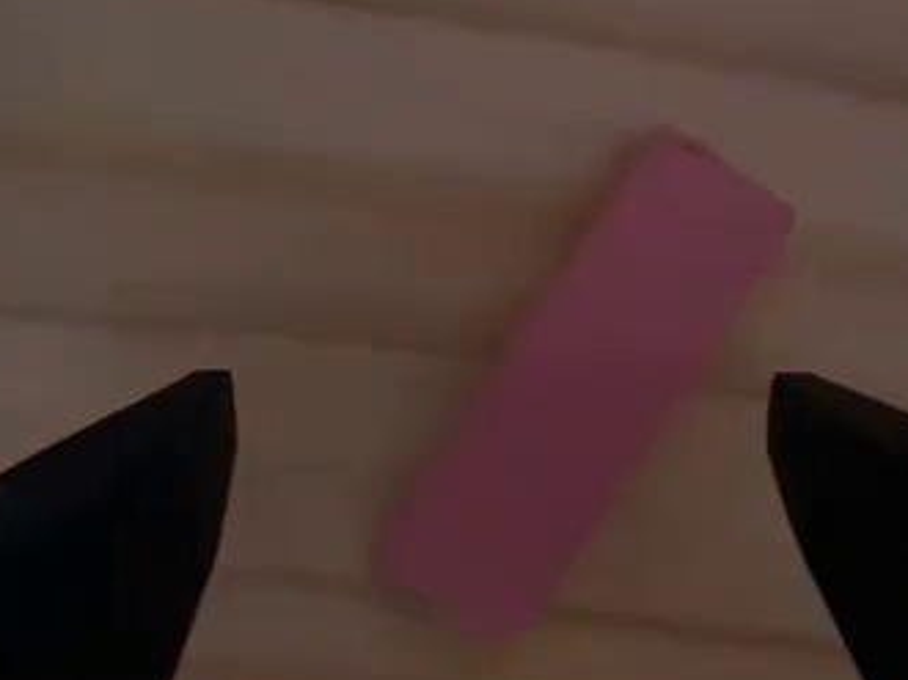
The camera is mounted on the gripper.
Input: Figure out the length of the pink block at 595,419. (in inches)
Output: 3.3 in
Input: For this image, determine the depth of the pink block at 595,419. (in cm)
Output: 13.6 cm
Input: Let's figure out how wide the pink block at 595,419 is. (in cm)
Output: 2.7 cm
